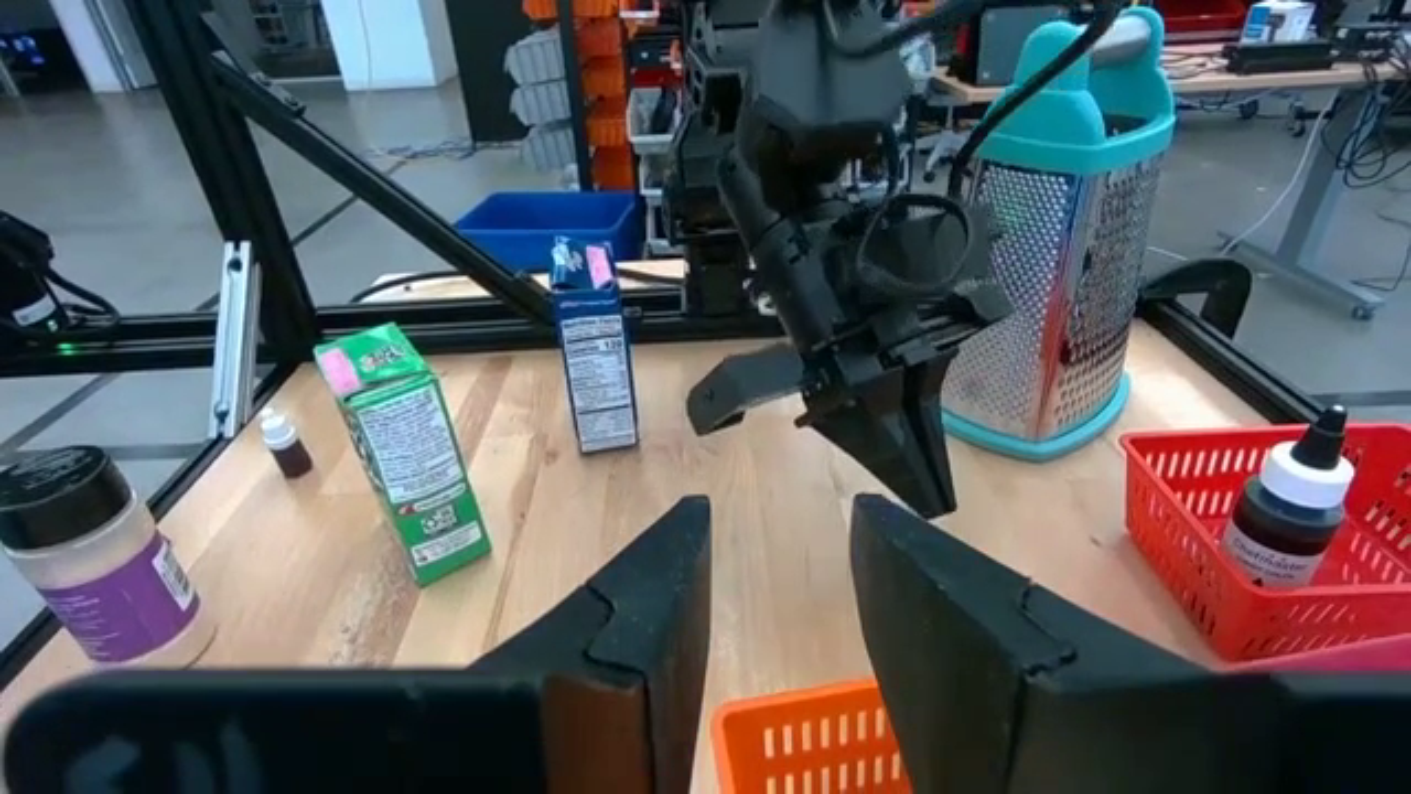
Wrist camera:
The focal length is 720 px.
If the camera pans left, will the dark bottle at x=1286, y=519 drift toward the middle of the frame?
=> no
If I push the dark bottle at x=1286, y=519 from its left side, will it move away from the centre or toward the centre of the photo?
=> away from the centre
